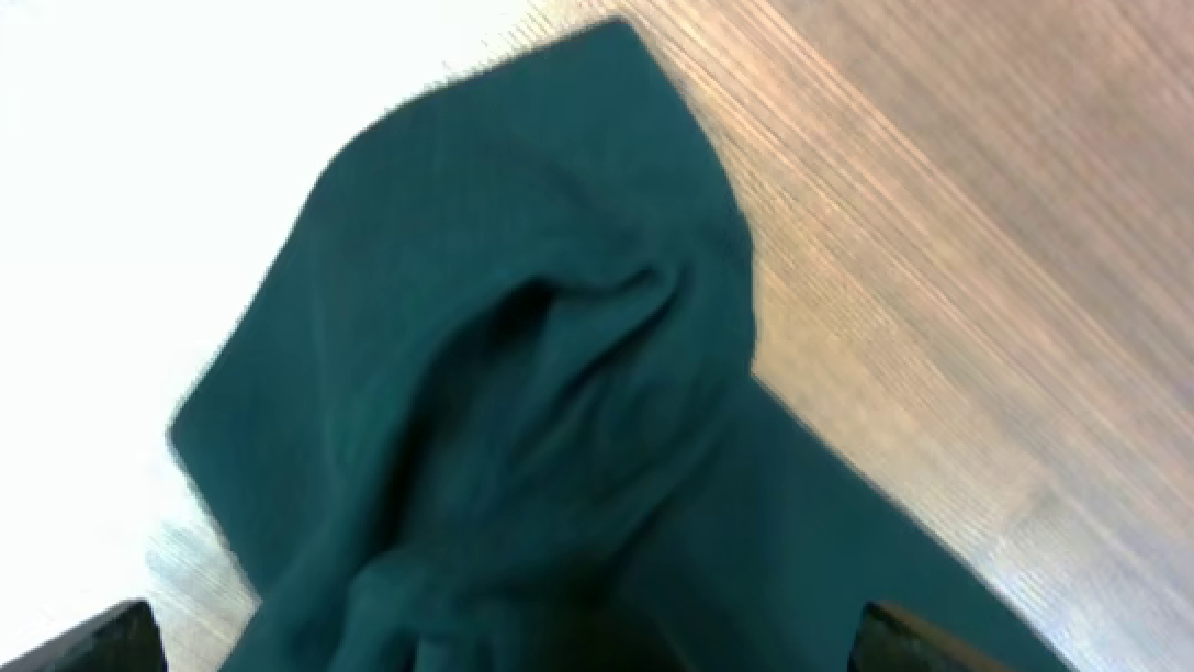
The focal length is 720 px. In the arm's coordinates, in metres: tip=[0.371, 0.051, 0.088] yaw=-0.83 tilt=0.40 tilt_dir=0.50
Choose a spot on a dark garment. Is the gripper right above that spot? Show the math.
Dark garment: at (567, 556)
Going straight down, the gripper lands at: (473, 488)
Gap right in the picture ≈ 0.025 m
Gap up in the picture ≈ -0.020 m
Picture right, in the arm's axes = (cos(yaw), sin(yaw)) = (cos(-0.83), sin(-0.83)) = (0.675, -0.738)
Picture up, in the arm's axes = (-sin(yaw), cos(yaw)) = (0.738, 0.675)
Move = gap right · picture right + gap up · picture up = 0.025 · (0.675, -0.738) + (-0.020) · (0.738, 0.675) = (0.002, -0.032) m
Goal = tip + move = (0.371, 0.051) + (0.002, -0.032) = (0.373, 0.019) m
Distance to move = √(0.002² + (-0.032)²) = 0.032 m
Lined up (within 0.02 m)? 0.032 ≥ 0.02, so no
